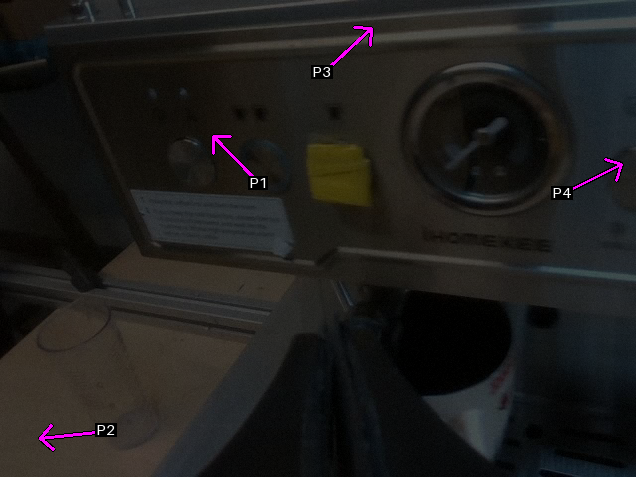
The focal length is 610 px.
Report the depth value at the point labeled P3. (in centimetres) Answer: 16.5
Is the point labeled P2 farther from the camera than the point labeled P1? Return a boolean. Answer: true
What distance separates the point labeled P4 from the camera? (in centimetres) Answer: 15.6
